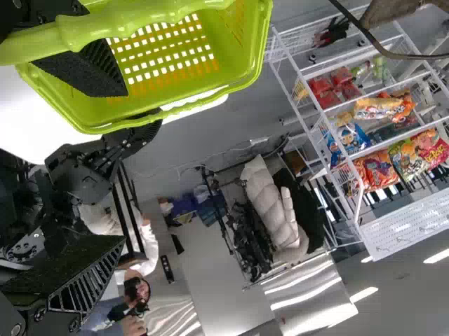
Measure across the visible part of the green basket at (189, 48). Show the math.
Physical size ~ 27.8 cm
Edge pixels: (16, 66), (261, 66)
Apparent size = 261 - 16 = 245 px
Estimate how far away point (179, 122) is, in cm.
239.1
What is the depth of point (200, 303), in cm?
451.9
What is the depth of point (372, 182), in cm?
154.9
